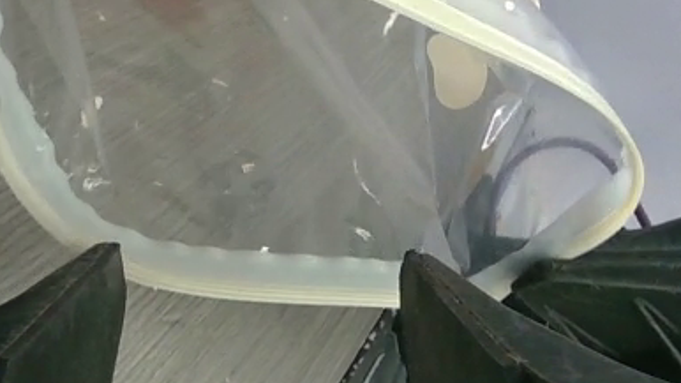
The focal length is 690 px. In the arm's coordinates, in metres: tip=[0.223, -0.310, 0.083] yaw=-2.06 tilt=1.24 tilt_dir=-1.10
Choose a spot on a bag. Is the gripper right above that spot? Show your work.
Bag: at (295, 101)
Going straight down, the gripper lands at: (37, 244)
Gap right in the image ≈ 0.117 m
Gap up in the image ≈ 0.050 m
Image right, in the arm's axes = (cos(yaw), sin(yaw)) = (cos(-2.06), sin(-2.06)) = (-0.470, -0.883)
Image up, in the arm's axes = (-sin(yaw), cos(yaw)) = (0.883, -0.470)
Move = gap right × image right + gap up × image up = 0.117 × (-0.470, -0.883) + 0.050 × (0.883, -0.470) = (-0.011, -0.127) m
Target = tip + move = (0.223, -0.310) + (-0.011, -0.127) = (0.212, -0.437) m
Length of the move = √((-0.011)² + (-0.127)²) = 0.127 m
Lined up (within 0.02 m)? 0.127 ≥ 0.02, so no
